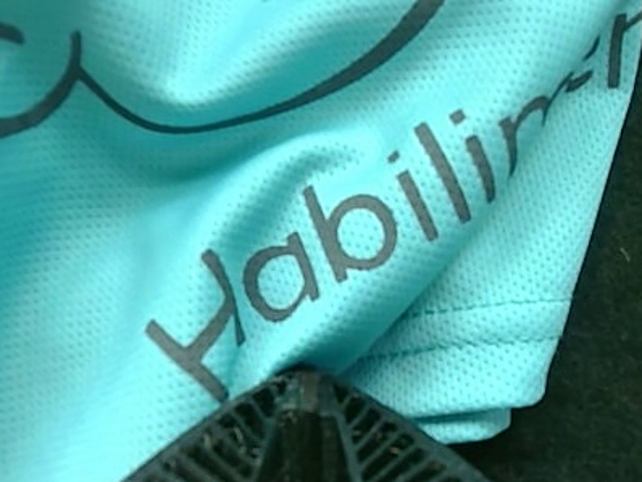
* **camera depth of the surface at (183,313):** 12.3 cm
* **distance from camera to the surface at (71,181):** 13.3 cm
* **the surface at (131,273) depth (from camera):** 13.6 cm
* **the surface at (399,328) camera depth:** 12.7 cm
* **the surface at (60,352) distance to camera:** 12.7 cm
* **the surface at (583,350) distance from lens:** 13.8 cm
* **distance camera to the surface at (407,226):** 11.9 cm
